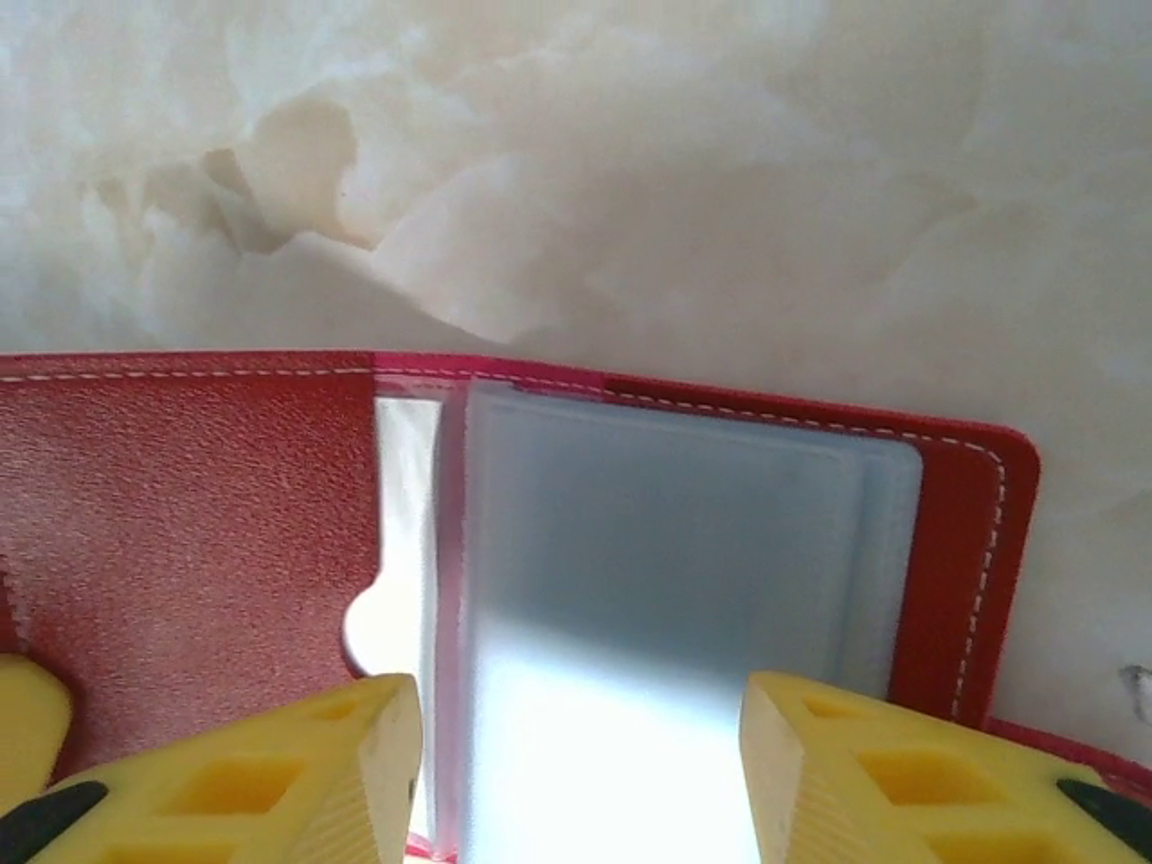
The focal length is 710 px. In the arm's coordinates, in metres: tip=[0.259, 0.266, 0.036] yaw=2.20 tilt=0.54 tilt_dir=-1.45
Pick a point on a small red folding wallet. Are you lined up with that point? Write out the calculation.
Small red folding wallet: at (654, 539)
Going straight down, the gripper lands at: (625, 657)
Offset right in the picture ≈ 0.003 m
Offset up in the picture ≈ 0.020 m
Picture right, in the arm's axes = (cos(yaw), sin(yaw)) = (cos(2.20), sin(2.20)) = (-0.589, 0.808)
Picture up, in the arm's axes = (-sin(yaw), cos(yaw)) = (-0.808, -0.589)
Move = offset right * picture right + offset up * picture up = 0.003 * (-0.589, 0.808) + 0.020 * (-0.808, -0.589) = (-0.018, -0.009) m
Goal = tip + move = (0.259, 0.266) + (-0.018, -0.009) = (0.241, 0.257) m
Length of the move = sqrt((-0.018)^2 + (-0.009)^2) = 0.02012 m
Lined up (within 0.02 m)? 0.02012 >= 0.02, so no
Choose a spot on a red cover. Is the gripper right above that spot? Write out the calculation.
Red cover: at (189, 535)
Going straight down, the gripper lands at: (625, 657)
Offset right in the picture ≈ -0.070 m
Offset up in the picture ≈ 0.015 m
Picture right, in the arm's axes = (cos(yaw), sin(yaw)) = (cos(2.20), sin(2.20)) = (-0.589, 0.808)
Picture up, in the arm's axes = (-sin(yaw), cos(yaw)) = (-0.808, -0.589)
Move = offset right * picture right + offset up * picture up = -0.070 * (-0.589, 0.808) + 0.015 * (-0.808, -0.589) = (0.029, -0.065) m
Goal = tip + move = (0.259, 0.266) + (0.029, -0.065) = (0.288, 0.201) m
Length of the move = sqrt(0.029^2 + (-0.065)^2) = 0.071 m
Lined up (within 0.02 m)? 0.071 >= 0.02, so no
